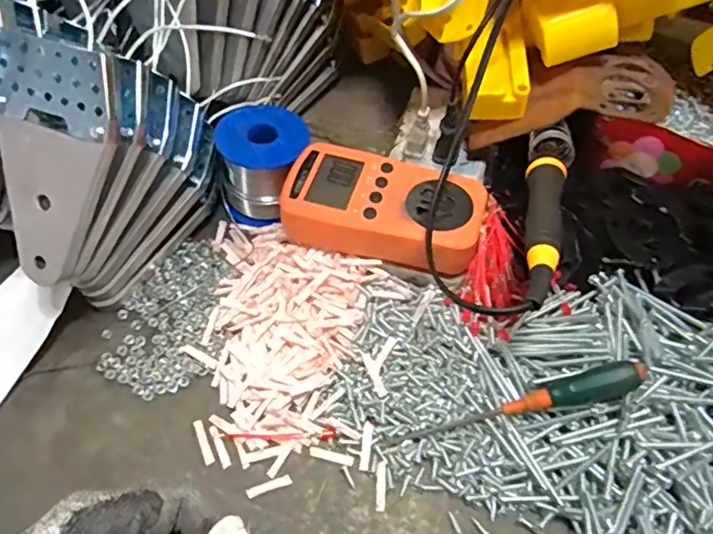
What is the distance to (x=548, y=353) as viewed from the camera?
0.353m

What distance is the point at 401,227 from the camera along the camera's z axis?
36.0 cm

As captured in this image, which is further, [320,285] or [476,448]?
[320,285]

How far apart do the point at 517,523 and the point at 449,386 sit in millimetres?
84

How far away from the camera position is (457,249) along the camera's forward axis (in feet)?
1.152

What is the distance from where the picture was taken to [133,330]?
38.1 centimetres

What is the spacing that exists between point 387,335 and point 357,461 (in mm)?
78

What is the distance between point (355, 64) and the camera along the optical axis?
0.526m

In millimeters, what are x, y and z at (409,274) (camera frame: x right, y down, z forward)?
(35, 5, 386)

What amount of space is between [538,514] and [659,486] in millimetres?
65

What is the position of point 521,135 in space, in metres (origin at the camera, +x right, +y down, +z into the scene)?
(0.119, -0.095, 0.417)

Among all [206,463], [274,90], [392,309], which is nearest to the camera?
[206,463]

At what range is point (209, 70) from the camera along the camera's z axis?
0.392m

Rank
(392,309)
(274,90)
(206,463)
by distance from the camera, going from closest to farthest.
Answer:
(206,463) < (392,309) < (274,90)

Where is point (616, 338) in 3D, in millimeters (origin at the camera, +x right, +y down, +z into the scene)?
(154, 43, 344)

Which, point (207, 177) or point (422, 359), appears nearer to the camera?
point (422, 359)

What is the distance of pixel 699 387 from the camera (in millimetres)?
337

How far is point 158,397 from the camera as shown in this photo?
0.357 m

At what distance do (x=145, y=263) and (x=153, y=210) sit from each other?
41 millimetres

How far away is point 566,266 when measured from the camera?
37.3cm

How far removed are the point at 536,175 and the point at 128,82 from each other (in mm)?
251

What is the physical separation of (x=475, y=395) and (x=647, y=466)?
9.7 centimetres

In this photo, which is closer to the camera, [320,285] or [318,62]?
[320,285]
